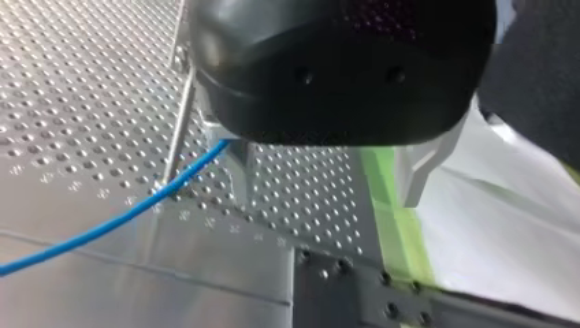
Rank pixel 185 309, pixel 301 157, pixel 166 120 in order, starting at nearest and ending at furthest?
pixel 185 309, pixel 166 120, pixel 301 157

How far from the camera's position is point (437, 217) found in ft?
1.472

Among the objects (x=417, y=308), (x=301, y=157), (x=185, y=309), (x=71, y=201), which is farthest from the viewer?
(x=301, y=157)

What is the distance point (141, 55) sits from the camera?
0.473 meters

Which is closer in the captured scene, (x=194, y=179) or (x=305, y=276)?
(x=305, y=276)

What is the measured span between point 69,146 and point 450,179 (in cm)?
42.8

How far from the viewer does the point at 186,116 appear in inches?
11.54

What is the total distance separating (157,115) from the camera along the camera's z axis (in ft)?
1.320

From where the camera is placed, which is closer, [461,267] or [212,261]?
[212,261]

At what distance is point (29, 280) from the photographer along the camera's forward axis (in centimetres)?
24.2

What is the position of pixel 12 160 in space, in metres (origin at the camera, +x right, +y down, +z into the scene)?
(-0.203, -0.012, 0.301)

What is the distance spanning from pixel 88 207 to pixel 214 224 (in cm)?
9.0

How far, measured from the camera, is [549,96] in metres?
0.748

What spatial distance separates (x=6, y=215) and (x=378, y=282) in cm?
27.3

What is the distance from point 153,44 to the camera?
50.4 centimetres

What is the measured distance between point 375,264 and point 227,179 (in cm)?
14.9

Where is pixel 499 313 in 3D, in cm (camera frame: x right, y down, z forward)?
(18.6, 12.4, 37.8)

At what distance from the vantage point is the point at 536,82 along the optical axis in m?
0.765

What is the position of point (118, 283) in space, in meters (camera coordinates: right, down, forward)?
(-0.110, 0.067, 0.261)

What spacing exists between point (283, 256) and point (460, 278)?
0.579 ft

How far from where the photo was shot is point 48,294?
240 millimetres

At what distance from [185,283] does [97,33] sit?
1.122 feet

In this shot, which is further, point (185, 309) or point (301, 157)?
point (301, 157)
